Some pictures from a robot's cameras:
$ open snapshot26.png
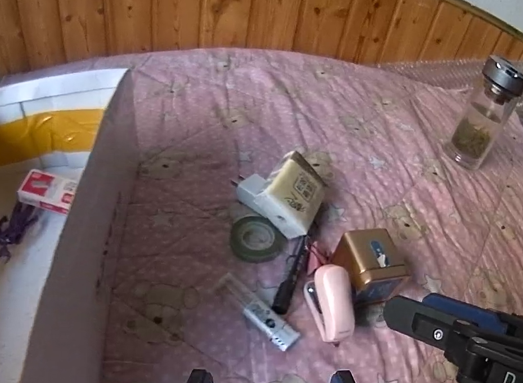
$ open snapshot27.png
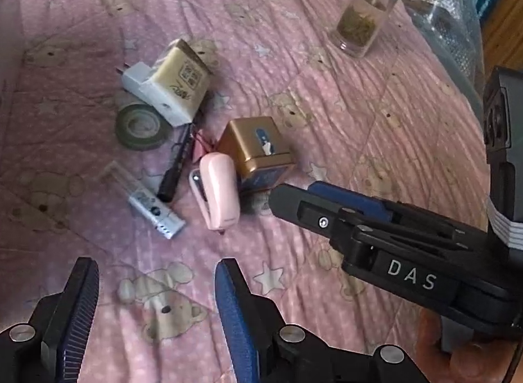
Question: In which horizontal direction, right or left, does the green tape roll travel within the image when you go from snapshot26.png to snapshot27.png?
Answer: Left

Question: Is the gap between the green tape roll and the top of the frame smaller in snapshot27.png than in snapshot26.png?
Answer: Yes

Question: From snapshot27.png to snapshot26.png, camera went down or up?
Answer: Up

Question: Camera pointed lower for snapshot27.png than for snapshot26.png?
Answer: Yes

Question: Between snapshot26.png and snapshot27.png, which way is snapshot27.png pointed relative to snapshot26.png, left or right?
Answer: Right

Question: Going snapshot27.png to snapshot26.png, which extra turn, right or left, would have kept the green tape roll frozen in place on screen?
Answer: Right

